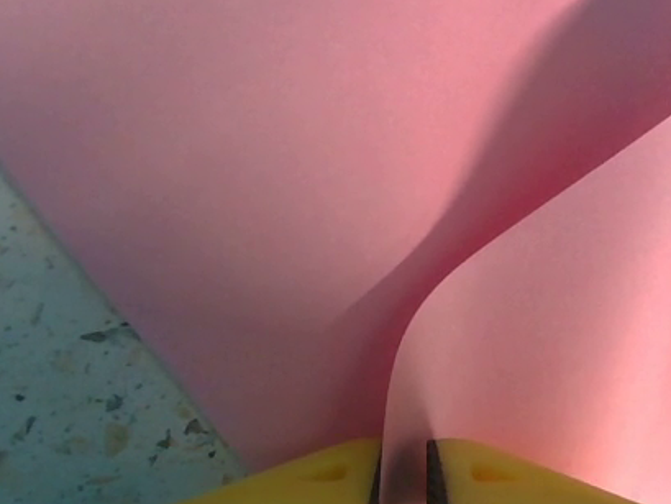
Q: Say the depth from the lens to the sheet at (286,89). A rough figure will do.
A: 0.08 metres.
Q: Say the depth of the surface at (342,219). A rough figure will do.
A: 0.09 metres.
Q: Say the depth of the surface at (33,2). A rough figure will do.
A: 0.07 metres.
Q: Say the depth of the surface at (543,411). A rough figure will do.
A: 0.10 metres.
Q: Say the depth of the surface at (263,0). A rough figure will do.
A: 0.08 metres.
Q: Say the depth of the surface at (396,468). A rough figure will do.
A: 0.09 metres.
